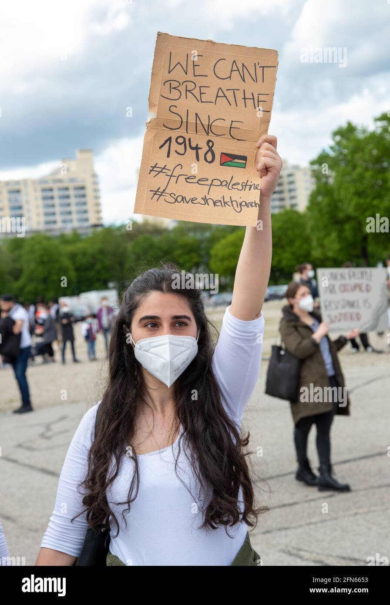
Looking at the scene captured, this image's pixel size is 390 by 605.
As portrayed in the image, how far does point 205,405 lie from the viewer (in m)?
2.22

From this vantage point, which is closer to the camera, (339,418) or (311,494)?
(311,494)

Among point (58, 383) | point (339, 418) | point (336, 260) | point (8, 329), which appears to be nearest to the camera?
point (339, 418)

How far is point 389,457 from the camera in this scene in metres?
6.66

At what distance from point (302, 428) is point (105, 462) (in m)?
4.31

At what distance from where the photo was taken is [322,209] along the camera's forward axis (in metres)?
52.7

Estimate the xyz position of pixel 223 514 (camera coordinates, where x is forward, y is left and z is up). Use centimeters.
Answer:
(201, -9, -65)

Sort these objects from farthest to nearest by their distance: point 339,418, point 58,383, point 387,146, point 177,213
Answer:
point 387,146
point 58,383
point 339,418
point 177,213

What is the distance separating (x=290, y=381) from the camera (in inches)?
239

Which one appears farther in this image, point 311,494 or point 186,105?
point 311,494

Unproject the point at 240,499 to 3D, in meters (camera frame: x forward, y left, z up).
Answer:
(2.17, -0.15, -0.65)

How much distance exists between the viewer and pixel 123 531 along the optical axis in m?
2.05

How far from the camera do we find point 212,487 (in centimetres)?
204

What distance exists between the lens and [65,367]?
779 inches

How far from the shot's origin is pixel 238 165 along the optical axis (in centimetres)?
213

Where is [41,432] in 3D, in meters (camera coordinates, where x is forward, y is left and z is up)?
(9.73, 2.28, -1.93)

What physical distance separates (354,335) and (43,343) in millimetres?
16144

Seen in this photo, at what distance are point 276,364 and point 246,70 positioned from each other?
4.42 metres

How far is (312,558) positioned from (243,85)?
3.34 metres

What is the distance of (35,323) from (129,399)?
66.8ft

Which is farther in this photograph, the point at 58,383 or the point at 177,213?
the point at 58,383

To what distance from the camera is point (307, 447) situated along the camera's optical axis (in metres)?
6.16

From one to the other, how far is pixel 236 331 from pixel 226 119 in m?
0.69
